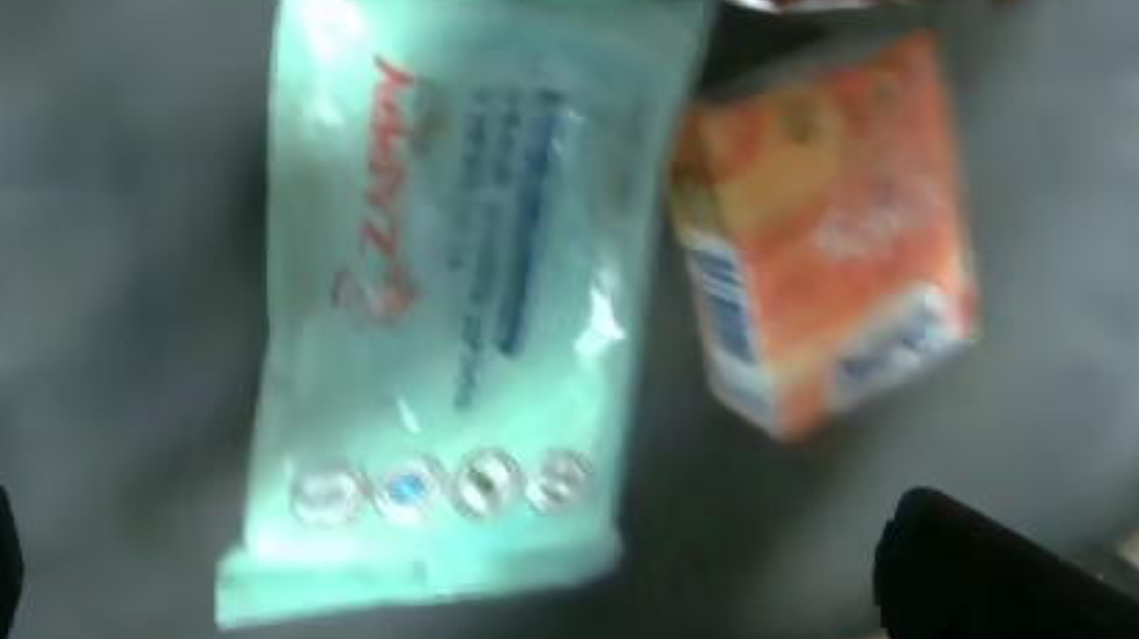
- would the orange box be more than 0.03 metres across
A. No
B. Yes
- B
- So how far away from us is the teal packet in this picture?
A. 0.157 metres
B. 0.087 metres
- A
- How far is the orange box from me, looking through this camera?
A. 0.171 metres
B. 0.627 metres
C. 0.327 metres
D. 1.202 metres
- A
